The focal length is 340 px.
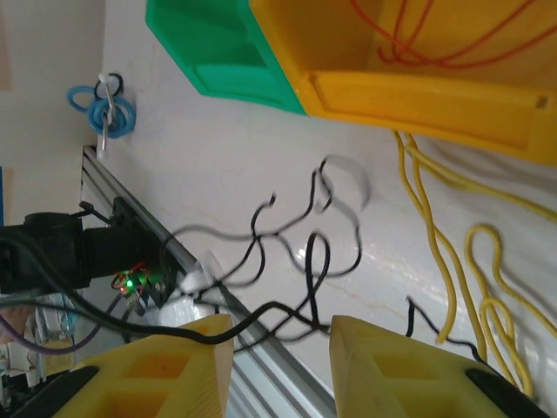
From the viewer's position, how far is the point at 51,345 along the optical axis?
78.1 cm

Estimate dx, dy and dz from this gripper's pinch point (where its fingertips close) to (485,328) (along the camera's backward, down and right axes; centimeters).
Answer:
(-5.8, 2.0, 9.2)

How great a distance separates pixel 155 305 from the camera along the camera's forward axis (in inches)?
16.85

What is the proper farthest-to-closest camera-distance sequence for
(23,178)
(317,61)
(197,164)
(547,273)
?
1. (23,178)
2. (197,164)
3. (317,61)
4. (547,273)

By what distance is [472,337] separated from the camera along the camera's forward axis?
0.159 m

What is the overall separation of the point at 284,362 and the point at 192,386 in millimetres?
225

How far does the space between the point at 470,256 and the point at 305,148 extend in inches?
4.72

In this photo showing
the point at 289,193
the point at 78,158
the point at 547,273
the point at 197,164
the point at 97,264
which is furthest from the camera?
the point at 78,158

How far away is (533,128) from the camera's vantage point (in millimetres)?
104

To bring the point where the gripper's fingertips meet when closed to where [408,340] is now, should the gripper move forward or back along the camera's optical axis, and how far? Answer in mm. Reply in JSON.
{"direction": "back", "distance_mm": 19}

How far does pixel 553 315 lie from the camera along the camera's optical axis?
0.449ft

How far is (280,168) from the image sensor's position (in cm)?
25.1

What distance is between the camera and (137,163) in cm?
45.1

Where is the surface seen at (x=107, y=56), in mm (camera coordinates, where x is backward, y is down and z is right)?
(-525, -237, -262)

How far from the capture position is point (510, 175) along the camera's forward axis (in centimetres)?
14.5

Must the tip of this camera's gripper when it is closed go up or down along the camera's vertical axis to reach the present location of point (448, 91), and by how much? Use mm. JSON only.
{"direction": "up", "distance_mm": 75}

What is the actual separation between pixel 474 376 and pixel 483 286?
0.109 m

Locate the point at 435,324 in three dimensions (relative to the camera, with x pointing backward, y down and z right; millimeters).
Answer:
(-172, 58, 80)

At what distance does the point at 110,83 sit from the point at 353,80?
0.448 m

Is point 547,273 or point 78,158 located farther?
point 78,158

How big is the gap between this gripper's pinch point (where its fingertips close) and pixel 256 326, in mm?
204

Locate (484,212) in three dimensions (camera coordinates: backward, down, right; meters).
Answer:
(-0.153, 0.001, 0.094)

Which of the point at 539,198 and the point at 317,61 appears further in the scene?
the point at 317,61

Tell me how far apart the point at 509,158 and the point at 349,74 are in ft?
0.255

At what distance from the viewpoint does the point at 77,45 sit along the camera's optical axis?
1.881ft

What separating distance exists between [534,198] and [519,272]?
3.2 cm

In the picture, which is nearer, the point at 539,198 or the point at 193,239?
the point at 539,198
